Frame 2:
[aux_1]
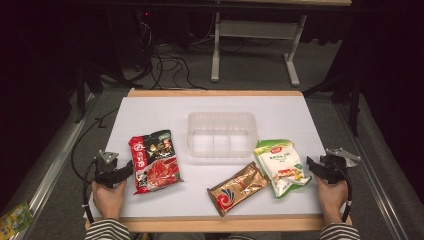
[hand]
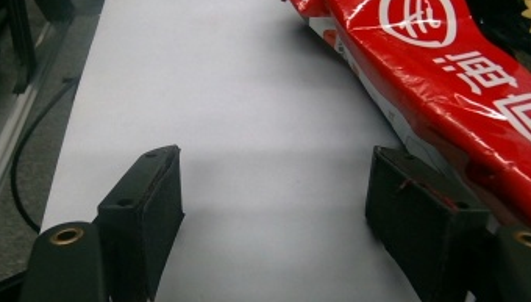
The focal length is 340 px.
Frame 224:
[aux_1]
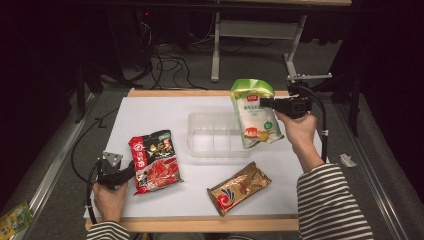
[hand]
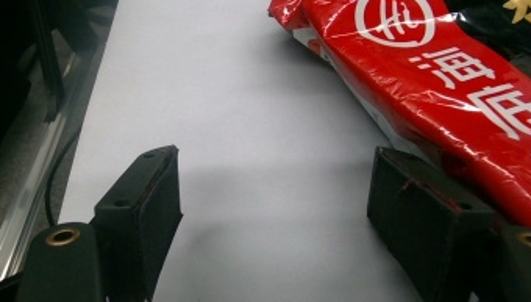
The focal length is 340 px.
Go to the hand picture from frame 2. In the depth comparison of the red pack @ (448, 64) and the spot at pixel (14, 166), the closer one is the red pack @ (448, 64).
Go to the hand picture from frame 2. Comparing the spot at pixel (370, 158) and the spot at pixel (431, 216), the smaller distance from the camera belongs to the spot at pixel (431, 216).
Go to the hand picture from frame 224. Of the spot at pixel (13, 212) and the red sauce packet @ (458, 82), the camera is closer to the red sauce packet @ (458, 82).
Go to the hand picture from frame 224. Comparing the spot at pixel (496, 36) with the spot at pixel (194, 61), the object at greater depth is the spot at pixel (194, 61).
